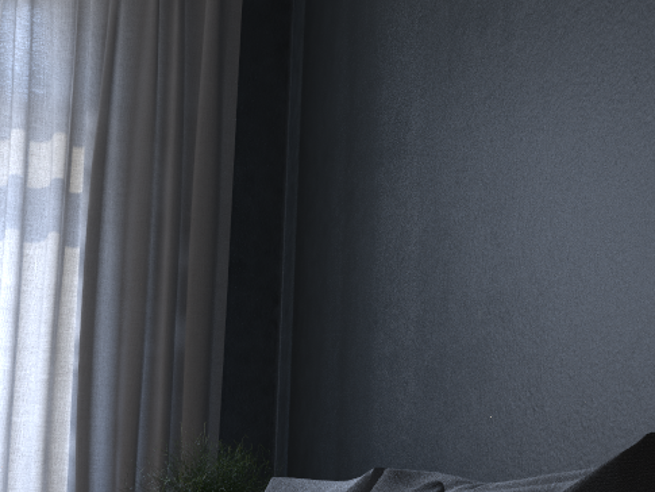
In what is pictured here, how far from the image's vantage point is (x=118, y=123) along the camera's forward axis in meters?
4.19

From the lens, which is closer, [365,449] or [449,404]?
[449,404]

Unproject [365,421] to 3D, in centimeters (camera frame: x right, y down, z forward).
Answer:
(10, 47, 318)

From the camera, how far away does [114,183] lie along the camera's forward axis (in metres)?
4.14

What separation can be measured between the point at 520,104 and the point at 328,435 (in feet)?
4.95

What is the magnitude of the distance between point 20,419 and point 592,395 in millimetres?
2424

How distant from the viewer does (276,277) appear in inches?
173

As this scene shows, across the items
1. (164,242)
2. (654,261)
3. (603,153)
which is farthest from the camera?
(164,242)

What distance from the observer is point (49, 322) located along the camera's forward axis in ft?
13.1

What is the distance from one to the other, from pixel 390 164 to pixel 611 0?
1.21 metres

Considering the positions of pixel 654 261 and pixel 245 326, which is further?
pixel 245 326

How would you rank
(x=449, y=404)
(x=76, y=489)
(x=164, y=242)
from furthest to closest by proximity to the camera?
(x=164, y=242) → (x=76, y=489) → (x=449, y=404)

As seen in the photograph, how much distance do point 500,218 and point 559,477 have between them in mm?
1034

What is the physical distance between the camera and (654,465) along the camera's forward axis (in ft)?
3.92

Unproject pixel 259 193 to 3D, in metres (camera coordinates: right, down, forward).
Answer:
(-0.25, -0.19, 4.45)

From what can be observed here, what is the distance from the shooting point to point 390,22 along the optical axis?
10.8 ft

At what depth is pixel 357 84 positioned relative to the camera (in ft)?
11.8

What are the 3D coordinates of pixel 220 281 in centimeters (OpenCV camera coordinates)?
(-37, 13, 417)

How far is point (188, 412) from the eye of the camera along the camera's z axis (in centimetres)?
400

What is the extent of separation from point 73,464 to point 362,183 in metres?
1.39

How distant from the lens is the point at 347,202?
3.57 metres

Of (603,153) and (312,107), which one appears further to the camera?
(312,107)

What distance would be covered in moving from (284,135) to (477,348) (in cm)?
223
